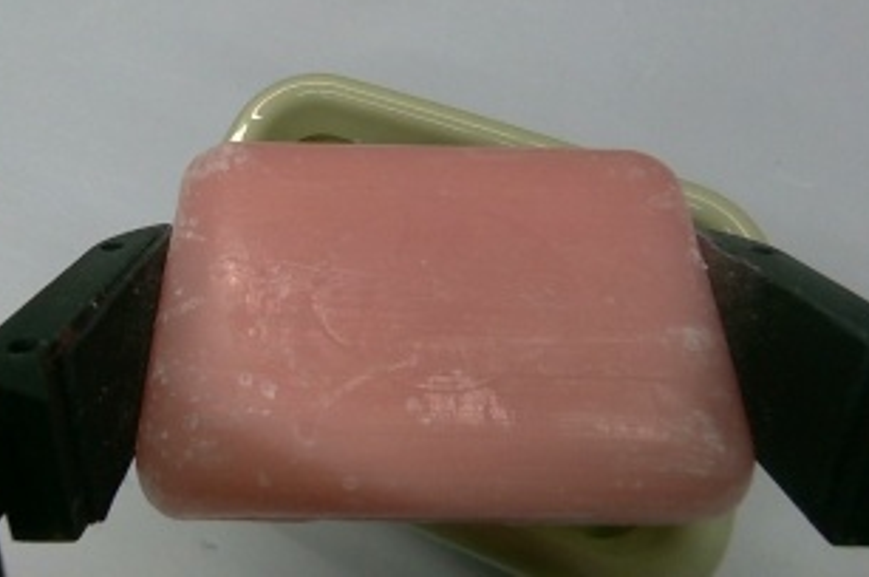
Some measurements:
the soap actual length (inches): 2.8
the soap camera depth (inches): 2.9
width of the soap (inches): 1.9
